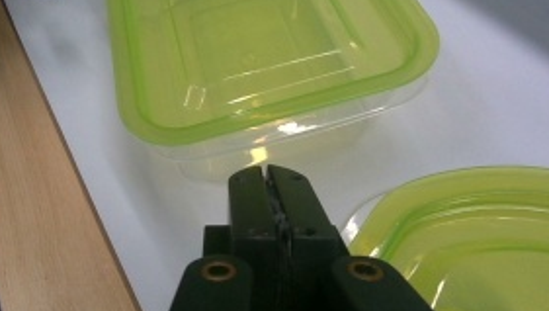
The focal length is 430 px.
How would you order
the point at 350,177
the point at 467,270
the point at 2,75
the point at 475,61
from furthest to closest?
the point at 2,75, the point at 475,61, the point at 350,177, the point at 467,270

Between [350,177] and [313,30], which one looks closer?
[350,177]

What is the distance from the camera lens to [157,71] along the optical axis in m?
0.218

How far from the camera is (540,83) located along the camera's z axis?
7.84 inches

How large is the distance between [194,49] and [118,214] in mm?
97

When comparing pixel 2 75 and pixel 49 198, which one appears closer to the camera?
pixel 49 198

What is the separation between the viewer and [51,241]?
182 mm

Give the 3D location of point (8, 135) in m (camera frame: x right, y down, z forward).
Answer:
(-0.140, -0.011, 0.210)

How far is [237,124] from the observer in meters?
0.135

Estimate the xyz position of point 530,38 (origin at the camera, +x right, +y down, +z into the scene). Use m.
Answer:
(0.118, -0.054, 0.213)

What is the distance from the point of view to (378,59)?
21.3 cm

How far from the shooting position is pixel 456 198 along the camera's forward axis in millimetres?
165

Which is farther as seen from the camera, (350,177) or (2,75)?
(2,75)

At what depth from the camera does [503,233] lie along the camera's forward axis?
0.156 metres

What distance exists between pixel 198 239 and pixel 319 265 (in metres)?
0.100

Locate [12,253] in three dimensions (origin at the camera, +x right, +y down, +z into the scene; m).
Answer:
(-0.120, 0.045, 0.180)

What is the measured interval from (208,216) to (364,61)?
107 mm

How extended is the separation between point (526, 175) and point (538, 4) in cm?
10.3

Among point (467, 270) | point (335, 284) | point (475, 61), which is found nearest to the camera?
point (335, 284)

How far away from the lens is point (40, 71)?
224 mm

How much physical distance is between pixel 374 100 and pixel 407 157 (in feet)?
0.105

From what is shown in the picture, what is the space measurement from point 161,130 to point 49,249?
3.68 inches

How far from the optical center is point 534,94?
0.196 m
